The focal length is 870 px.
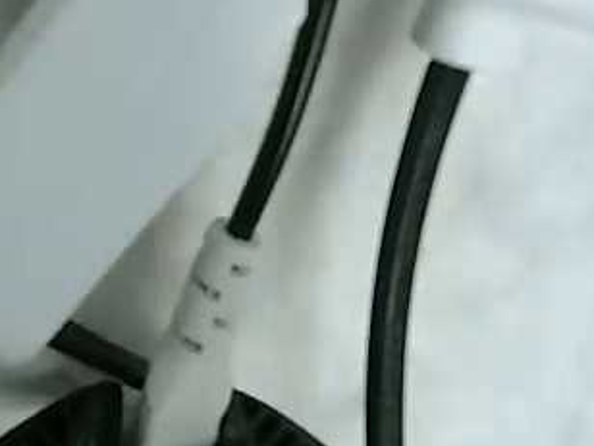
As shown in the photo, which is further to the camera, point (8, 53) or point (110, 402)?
point (110, 402)

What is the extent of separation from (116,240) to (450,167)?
0.054m

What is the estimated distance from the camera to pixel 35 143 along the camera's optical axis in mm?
81

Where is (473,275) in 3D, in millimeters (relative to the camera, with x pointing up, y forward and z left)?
(-8, 131, -25)

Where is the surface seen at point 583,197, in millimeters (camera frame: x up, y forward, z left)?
(3, 127, -38)

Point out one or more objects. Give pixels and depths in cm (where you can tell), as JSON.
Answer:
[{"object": "black cable", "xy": [299, 70]}, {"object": "slim white plug", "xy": [182, 373], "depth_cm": 11.1}, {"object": "boxy two-prong plug", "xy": [74, 163], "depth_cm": 8.2}]

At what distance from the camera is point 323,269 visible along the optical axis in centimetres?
12.9

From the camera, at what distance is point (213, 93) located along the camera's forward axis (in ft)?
0.275

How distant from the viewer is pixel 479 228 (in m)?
0.127

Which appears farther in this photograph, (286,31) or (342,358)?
(342,358)

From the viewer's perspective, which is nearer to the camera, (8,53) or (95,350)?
(8,53)

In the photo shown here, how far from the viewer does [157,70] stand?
0.081 metres

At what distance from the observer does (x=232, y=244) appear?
106 millimetres

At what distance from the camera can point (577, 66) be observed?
11.8 cm

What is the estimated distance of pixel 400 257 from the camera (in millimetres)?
111

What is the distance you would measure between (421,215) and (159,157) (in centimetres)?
3.8

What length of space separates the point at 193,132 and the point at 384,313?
4.2cm

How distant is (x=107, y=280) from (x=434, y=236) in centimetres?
4.7
